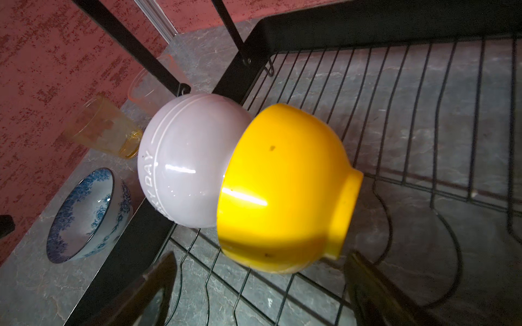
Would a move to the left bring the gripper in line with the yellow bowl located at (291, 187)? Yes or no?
no
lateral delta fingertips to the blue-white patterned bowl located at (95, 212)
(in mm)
258 mm to the left
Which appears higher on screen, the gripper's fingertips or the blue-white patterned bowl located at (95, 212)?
the blue-white patterned bowl located at (95, 212)
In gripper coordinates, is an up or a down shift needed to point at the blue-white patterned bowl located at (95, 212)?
down
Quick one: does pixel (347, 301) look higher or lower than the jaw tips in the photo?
lower
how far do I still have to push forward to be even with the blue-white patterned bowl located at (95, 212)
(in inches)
6.6 in
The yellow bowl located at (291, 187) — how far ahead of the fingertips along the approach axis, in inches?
0.4 in
